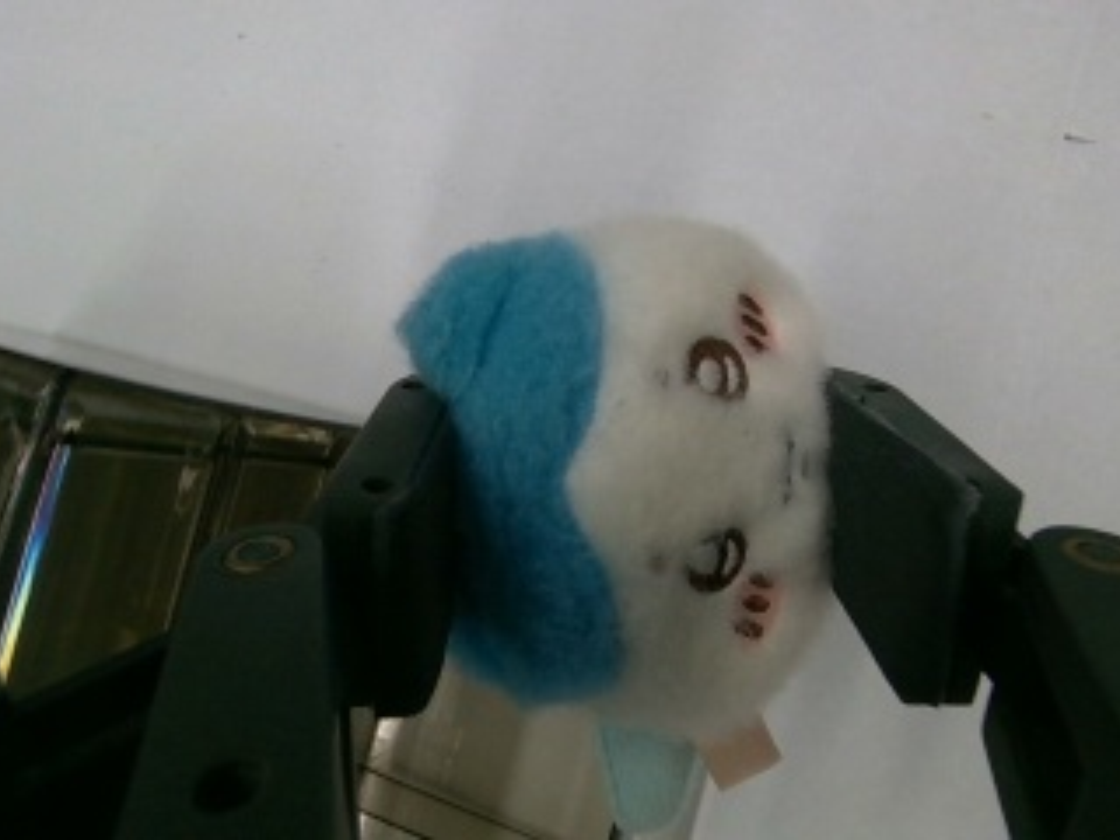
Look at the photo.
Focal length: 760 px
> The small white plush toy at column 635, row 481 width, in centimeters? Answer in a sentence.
Side to side, the width of the small white plush toy at column 635, row 481 is about 3.9 cm.
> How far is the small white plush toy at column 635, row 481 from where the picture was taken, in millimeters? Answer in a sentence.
The estimated depth of the small white plush toy at column 635, row 481 from the camera is 72 mm.
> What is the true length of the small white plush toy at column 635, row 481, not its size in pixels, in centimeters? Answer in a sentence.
A ruler laid along the small white plush toy at column 635, row 481 would read about 7.1 cm.
